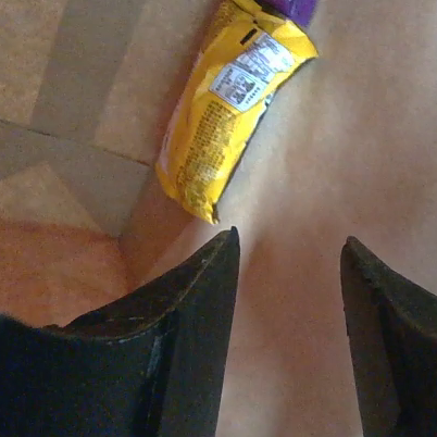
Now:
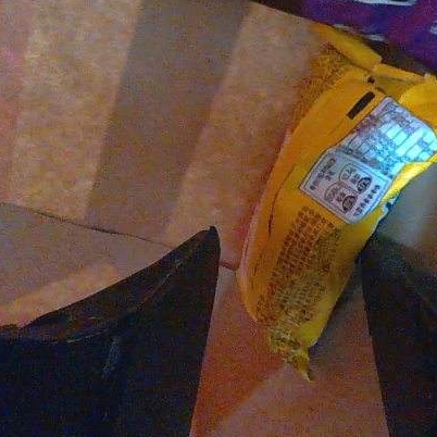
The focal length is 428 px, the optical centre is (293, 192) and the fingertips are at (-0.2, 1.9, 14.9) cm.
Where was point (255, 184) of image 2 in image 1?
[164, 96]
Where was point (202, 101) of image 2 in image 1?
[125, 31]
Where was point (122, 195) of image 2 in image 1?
[61, 104]
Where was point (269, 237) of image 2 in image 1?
[186, 124]
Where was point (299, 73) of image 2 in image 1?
[193, 13]
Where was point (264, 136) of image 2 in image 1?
[170, 59]
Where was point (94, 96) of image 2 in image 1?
[41, 23]
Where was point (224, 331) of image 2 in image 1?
[145, 215]
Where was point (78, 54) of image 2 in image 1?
out of view
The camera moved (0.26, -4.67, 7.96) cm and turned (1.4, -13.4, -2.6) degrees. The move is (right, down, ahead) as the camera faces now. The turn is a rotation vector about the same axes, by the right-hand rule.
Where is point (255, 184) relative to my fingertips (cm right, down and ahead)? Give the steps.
In image 1: (164, 96)
Lens distortion: small
With the camera's turn undone = (164, 96) rotated by (-1.4, 13.4, 2.6) degrees = (272, 107)
Parallax in y = 107 - 184 = -77 px
Pixels from centre = 107 - 192 = -85 px
Depth = (focal length · move down - pixels from centre · move ahead) / parallax = (428 · (-4.67) - (-85) · 7.96) / (-77) = (-1998.76 - (-676.6)) / (-77) = -1322.16 / (-77) = 17.2 cm
Right of the camera = (x - centre x) · depth / focal length = (255 - 293) · 17.2 / 428 = -1.5 cm
Down from the camera = (y - centre y) · depth / focal length = (184 - 192) · 17.2 / 428 = -0.3 cm
Offset = (right, down, depth) - fingertips = (-1.5, -0.3, 17.2) - (-0.2, 1.9, 14.9) = (-1.3, -2.2, 2.3) cm
Would the fingertips close on that exact spot? no
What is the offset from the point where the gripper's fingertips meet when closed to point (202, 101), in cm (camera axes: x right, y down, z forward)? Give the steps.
In image 1: (125, 31)
Lens distortion: small
With the camera's turn undone = (125, 31) rotated by (-1.4, 13.4, 2.6) degrees = (240, 47)
Parallax in y = 47 - 101 = -54 px
Pixels from centre = 47 - 192 = -145 px
Depth = (focal length · move down - pixels from centre · move ahead) / parallax = (428 · (-4.67) - (-145) · 7.96) / (-54) = (-1998.76 - (-1154.2)) / (-54) = -844.56 / (-54) = 15.6 cm
Right of the camera = (x - centre x) · depth / focal length = (202 - 293) · 15.6 / 428 = -3.3 cm
Down from the camera = (y - centre y) · depth / focal length = (101 - 192) · 15.6 / 428 = -3.3 cm
Offset = (right, down, depth) - fingertips = (-3.3, -3.3, 15.6) - (-0.2, 1.9, 14.9) = (-3.1, -5.2, 0.7) cm
Would the fingertips close on that exact spot? no
